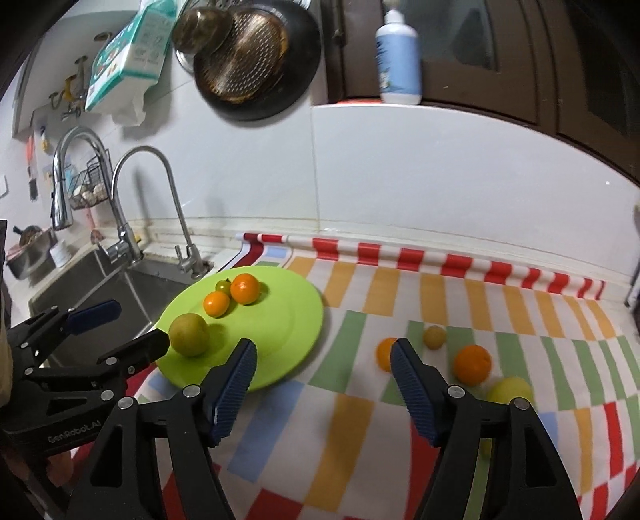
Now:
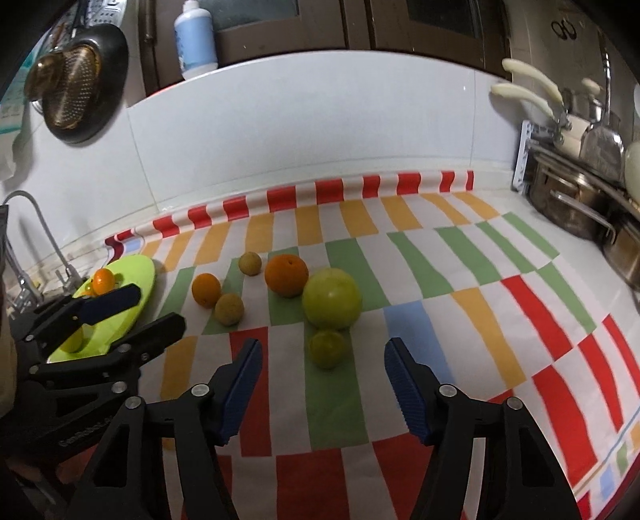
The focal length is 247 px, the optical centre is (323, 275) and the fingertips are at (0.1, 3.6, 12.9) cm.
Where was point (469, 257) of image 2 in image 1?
[589, 376]
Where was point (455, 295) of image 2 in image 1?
[576, 412]
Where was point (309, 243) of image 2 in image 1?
[482, 328]
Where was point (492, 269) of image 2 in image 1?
[601, 392]
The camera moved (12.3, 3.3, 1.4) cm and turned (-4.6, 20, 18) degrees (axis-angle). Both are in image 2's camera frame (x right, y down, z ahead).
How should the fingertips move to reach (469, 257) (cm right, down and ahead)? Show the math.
Match in image 1: (589, 376)
Lens distortion: too large to triangulate
Depth: about 25.4 cm
Right of the camera: about 17.1 cm
Down from the camera: about -2.1 cm
From the fingertips = (right, down, depth) - fingertips = (17.1, -2.1, 25.4) - (0.1, 3.6, 12.9) = (17.0, -5.7, 12.5) cm
Would closing now pinch that exact spot? no
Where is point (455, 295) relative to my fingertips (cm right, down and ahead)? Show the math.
Match in image 1: (576, 412)
Lens distortion: too large to triangulate
Depth: about 21.4 cm
Right of the camera: about 12.7 cm
Down from the camera: about 1.9 cm
From the fingertips = (right, down, depth) - fingertips = (12.7, 1.9, 21.4) - (0.1, 3.6, 12.9) = (12.6, -1.7, 8.5) cm
Would closing now pinch that exact spot? no
